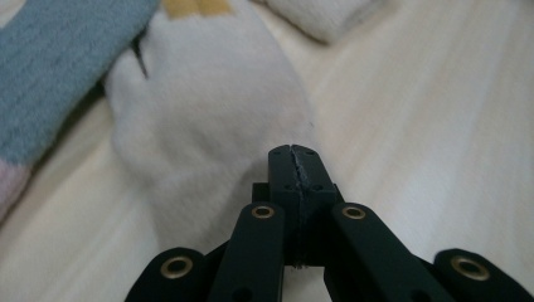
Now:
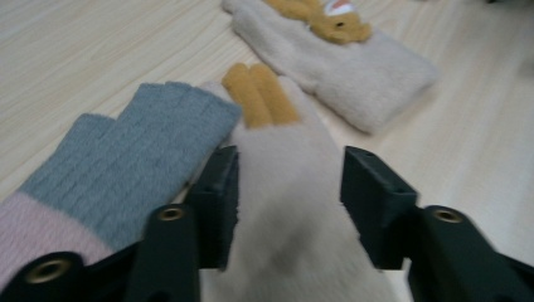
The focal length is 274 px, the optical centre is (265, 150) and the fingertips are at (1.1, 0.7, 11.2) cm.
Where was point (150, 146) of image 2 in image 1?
[47, 46]
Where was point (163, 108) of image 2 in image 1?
[62, 7]
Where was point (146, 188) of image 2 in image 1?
[44, 88]
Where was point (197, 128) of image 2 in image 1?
[106, 21]
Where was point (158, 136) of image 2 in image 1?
[57, 35]
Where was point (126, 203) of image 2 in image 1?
[19, 106]
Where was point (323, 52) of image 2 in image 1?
out of view
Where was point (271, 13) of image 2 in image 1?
out of view
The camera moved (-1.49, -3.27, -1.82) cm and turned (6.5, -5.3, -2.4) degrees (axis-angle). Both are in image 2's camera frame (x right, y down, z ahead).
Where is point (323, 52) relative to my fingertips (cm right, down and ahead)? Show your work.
In image 1: out of view, so can't triangulate
Depth by eye ≈ 20.2 cm
Right of the camera = (x - centre x) * depth / focal length = (323 - 265) * 20.2 / 274 = 4.3 cm
Down from the camera = (y - centre y) * depth / focal length = (52 - 150) * 20.2 / 274 = -7.2 cm
Offset = (right, down, depth) - fingertips = (4.3, -7.2, 20.2) - (1.1, 0.7, 11.2) = (3.2, -7.9, 9.0) cm
Between the fingers? no
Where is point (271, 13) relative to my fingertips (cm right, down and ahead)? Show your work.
In image 1: out of view, so can't triangulate
Depth by eye ≈ 23.5 cm
Right of the camera ≈ 0.5 cm
Down from the camera ≈ -11.9 cm
Offset = (right, down, depth) - fingertips = (0.5, -11.9, 23.5) - (1.1, 0.7, 11.2) = (-0.6, -12.6, 12.3) cm
Between the fingers? no
